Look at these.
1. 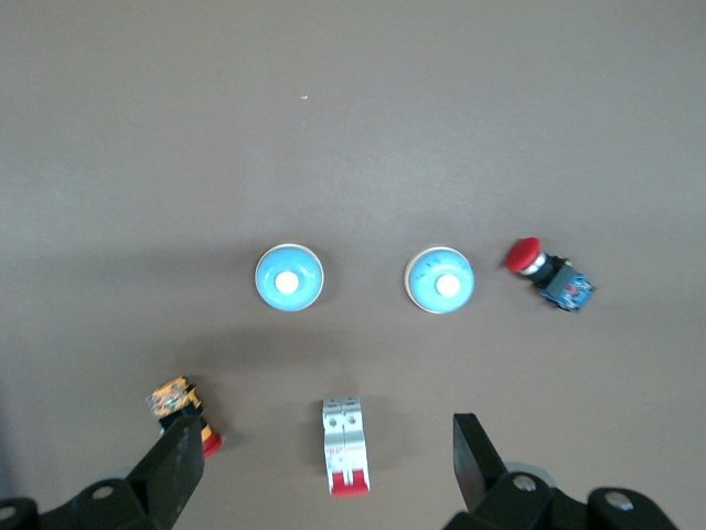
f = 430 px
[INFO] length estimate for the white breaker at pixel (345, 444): 8.2 cm.
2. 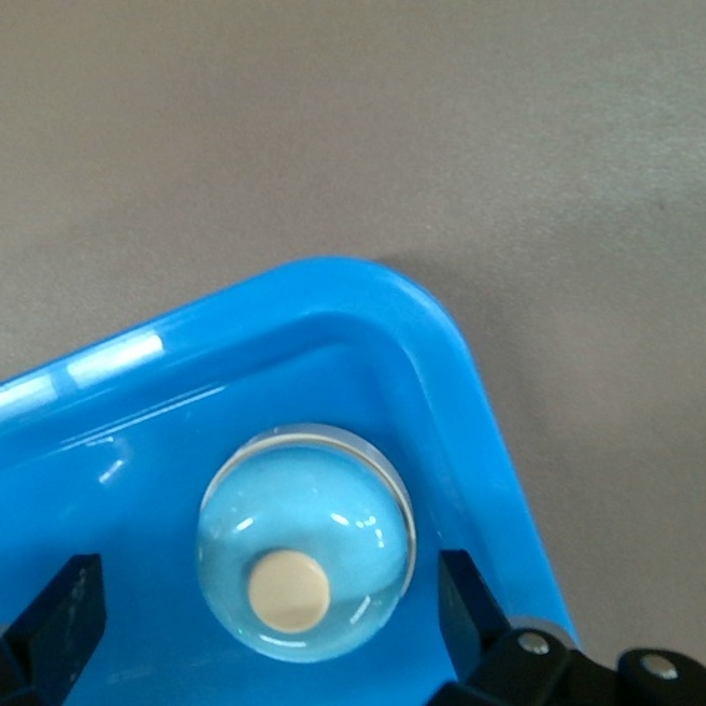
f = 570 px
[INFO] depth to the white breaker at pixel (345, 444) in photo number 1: 36.7 cm.
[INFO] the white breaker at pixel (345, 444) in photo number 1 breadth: 3.5 cm.
